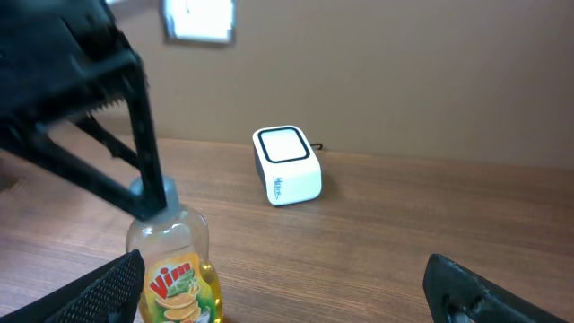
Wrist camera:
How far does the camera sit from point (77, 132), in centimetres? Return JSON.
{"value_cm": 79.3}
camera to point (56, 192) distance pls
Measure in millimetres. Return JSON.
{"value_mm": 511}
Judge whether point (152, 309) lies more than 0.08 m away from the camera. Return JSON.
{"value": true}
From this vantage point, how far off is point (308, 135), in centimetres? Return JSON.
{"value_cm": 64.1}
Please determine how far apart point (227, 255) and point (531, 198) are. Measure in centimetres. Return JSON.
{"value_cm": 47.4}
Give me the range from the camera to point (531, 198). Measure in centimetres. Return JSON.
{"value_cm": 45.4}
